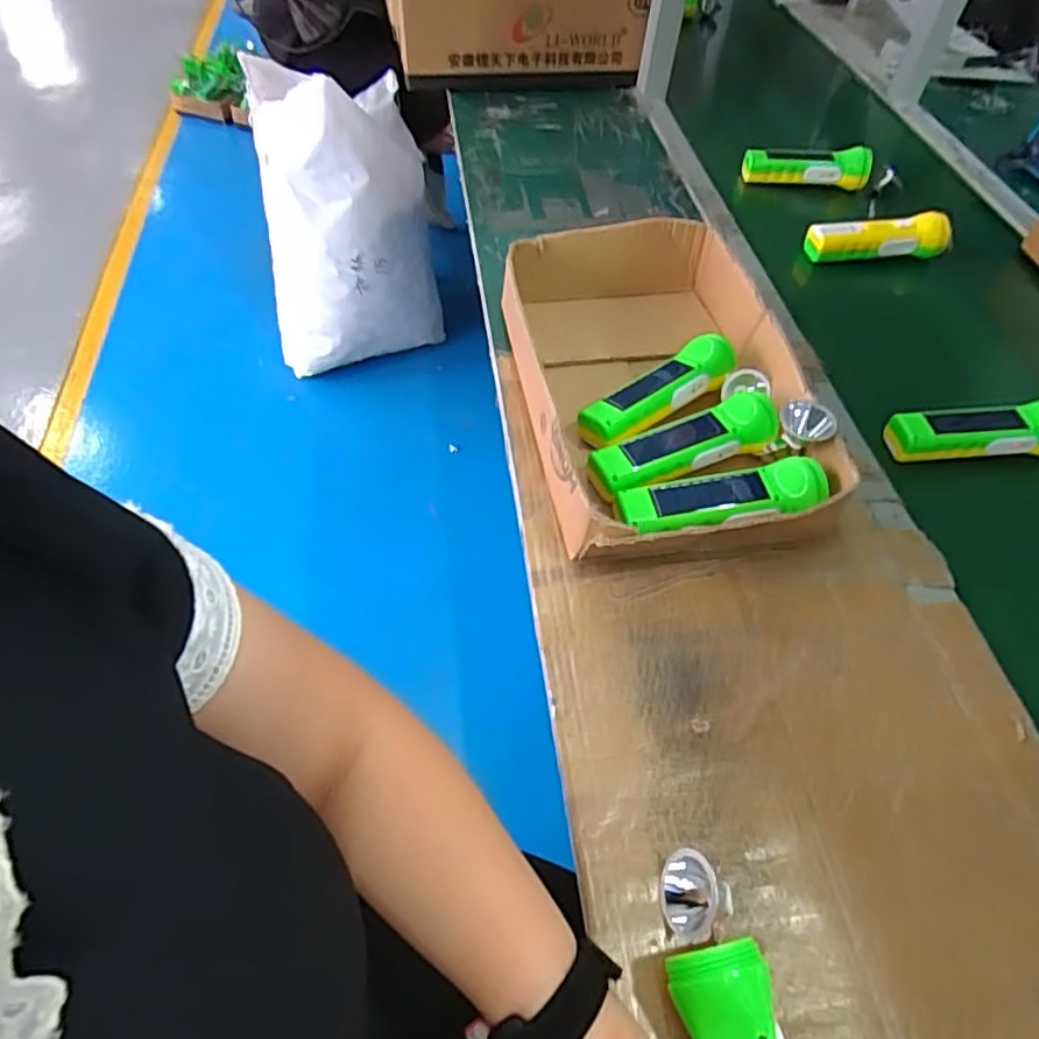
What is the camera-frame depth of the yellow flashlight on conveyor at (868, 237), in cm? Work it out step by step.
Edge pixels: (802, 241), (952, 234)
True span parallel to the image plane ~ 18.6 cm
Span in pixels = sqrt((952 - 802)**2 + (241 - 234)**2) = 150 px
Focal length ~ 690 px
Distance = focal length * true span / span in pixels = 690 * 18.6 / 150 = 85.6 cm
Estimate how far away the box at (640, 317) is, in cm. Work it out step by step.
Edge pixels: (631, 220), (721, 548)
True span parallel to the image plane ~ 31.4 cm
Span in pixels = sqrt((721 - 631)**2 + (548 - 220)**2) = 340 px
Distance = focal length * true span / span in pixels = 690 * 31.4 / 340 = 63.7 cm
